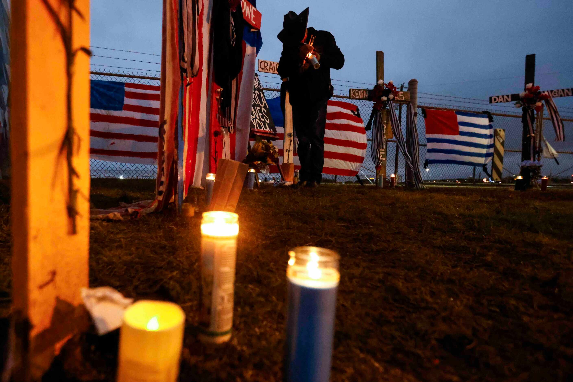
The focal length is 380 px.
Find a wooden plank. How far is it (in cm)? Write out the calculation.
Position in the image: (367, 92)
Opposite edges: (348, 93), (409, 97)
Size in the image = √((409 − 348)² + (97 − 93)²) = 61 px
Physical size ≈ 65.9 cm
Distance = focal length × physical size / size in the image = 380 × 65.9 / 61 = 410.5 cm
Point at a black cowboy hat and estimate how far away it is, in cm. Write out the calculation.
Position in the image: (294, 27)
Opposite edges: (283, 42), (306, 8)
Size in the image = √((306 − 283)² + (42 − 8)²) = 41 px
Physical size ≈ 32.5 cm
Distance = focal length × physical size / size in the image = 380 × 32.5 / 41 = 301.2 cm
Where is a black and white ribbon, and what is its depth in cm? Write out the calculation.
Position in the image: (403, 144)
Opposite edges: (389, 100), (421, 188)
Size in the image = √((421 − 389)² + (188 − 100)²) = 94 px
Physical size ≈ 93.5 cm
Distance = focal length × physical size / size in the image = 380 × 93.5 / 94 = 378.0 cm
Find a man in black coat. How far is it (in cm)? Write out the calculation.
Position in the image: (308, 88)
Opposite edges: (305, 10), (313, 185)
Size in the image = √((313 − 305)² + (185 − 10)²) = 175 px
Physical size ≈ 142.1 cm
Distance = focal length × physical size / size in the image = 380 × 142.1 / 175 = 308.6 cm
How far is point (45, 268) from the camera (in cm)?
88.8
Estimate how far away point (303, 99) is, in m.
3.085
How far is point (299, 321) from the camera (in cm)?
89.4
